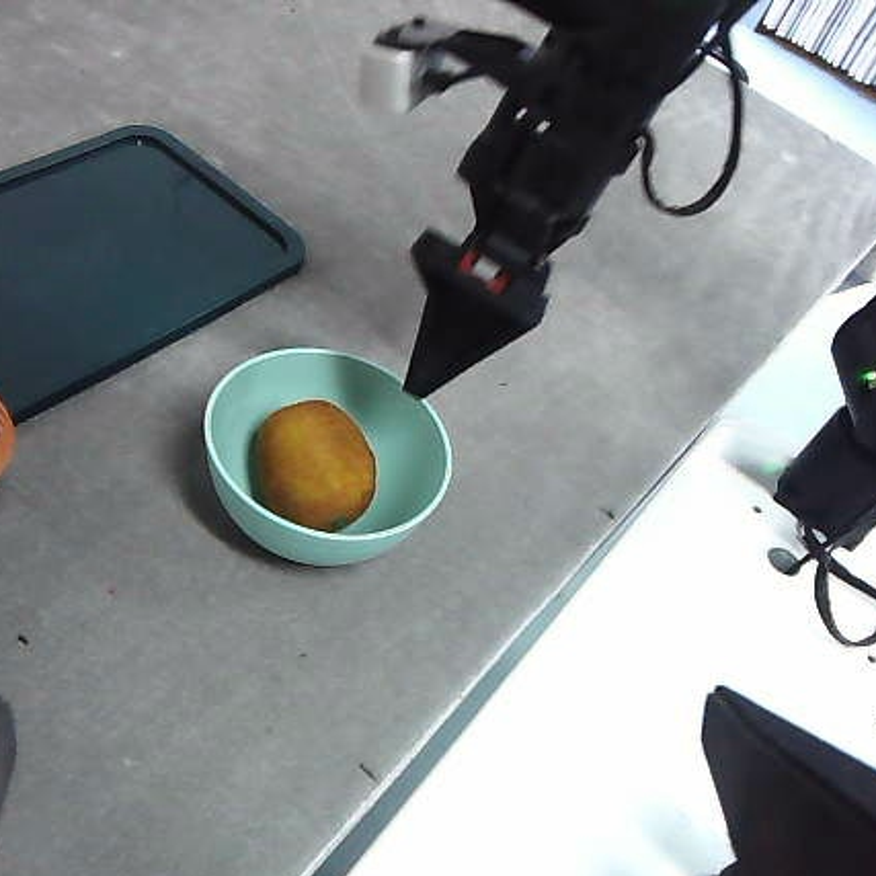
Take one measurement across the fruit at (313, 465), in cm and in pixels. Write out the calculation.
Physical size ≈ 5.7 cm
Opposite edges: (257, 465), (374, 465)
Apparent size = 374 - 257 = 117 px
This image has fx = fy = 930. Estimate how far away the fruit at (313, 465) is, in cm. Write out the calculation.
Distance from the camera = focal length × physical size / apparent size = 930 × 5.7 / 117 = 45.3 cm
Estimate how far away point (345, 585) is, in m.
0.458
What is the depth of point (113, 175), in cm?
60.3
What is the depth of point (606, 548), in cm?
51.9
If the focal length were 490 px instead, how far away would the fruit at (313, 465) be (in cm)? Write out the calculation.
Distance from the camera = focal length × physical size / apparent size = 490 × 5.7 / 117 = 23.9 cm
